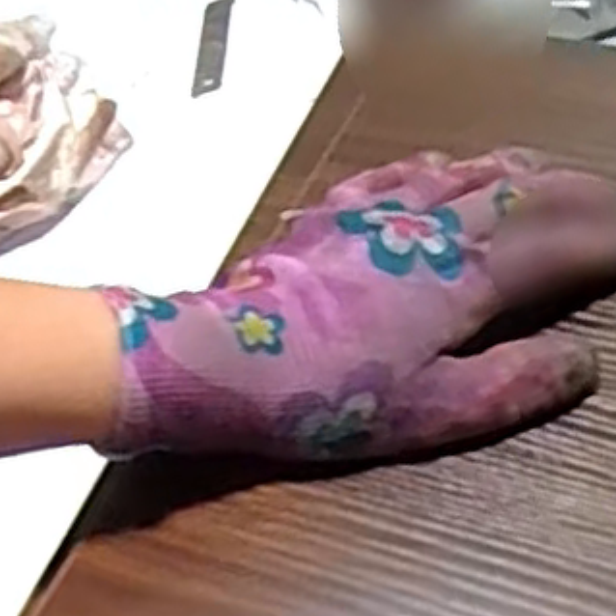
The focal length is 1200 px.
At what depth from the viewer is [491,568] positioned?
1.121ft

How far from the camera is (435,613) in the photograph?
0.335 meters

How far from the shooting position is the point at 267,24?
75.9 cm

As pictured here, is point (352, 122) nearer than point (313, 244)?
No

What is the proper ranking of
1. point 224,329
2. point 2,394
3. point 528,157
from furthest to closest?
point 528,157
point 224,329
point 2,394

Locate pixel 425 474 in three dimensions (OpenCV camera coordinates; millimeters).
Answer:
(36, 51, 368)

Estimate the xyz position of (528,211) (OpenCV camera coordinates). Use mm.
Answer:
(75, -33, 405)

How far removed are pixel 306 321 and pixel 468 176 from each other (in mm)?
97

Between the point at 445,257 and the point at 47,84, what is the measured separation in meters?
0.375

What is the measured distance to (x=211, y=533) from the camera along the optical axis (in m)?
0.362

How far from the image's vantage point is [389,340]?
1.178ft

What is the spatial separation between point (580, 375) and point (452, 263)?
2.09 inches

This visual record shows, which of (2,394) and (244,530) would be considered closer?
(2,394)

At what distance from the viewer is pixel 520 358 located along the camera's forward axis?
0.365 m

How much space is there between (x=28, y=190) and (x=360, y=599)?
355 millimetres

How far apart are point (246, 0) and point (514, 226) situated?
43.8 cm

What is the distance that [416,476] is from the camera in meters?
0.368

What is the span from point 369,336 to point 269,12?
1.482 feet

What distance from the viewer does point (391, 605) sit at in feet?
1.114

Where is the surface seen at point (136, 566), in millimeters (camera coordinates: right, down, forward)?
(-50, 75, 357)

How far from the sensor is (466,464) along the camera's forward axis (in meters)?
0.369

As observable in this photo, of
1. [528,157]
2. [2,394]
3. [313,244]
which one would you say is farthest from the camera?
[528,157]
